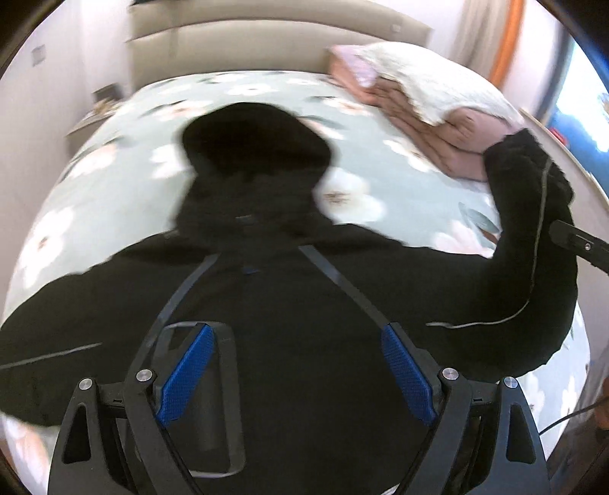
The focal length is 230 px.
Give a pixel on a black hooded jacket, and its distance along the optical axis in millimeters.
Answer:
(305, 312), 256 millimeters

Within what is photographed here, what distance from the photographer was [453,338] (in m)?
0.25

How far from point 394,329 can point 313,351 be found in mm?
148

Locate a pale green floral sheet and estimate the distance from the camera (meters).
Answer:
[114,171], 0.389 meters

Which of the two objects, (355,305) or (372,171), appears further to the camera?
(372,171)

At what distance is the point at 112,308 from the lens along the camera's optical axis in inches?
8.55

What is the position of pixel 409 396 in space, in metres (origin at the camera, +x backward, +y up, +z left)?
(-0.074, -0.053, -0.043)

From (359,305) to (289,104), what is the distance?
72.2cm

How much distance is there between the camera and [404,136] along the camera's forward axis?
66.9 cm

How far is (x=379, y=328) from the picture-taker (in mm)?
254

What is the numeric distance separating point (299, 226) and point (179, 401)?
26.8 centimetres

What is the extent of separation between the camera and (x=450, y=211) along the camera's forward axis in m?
0.45

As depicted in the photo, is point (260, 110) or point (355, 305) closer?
point (355, 305)

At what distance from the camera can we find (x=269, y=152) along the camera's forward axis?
361 millimetres

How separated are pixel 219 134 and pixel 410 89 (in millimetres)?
666

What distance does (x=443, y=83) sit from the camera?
0.47m

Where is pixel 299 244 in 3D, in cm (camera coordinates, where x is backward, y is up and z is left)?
(-30.1, 2.1, 0.1)

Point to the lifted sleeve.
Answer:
(533,236)

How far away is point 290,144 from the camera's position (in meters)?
0.35

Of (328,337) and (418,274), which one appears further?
(418,274)
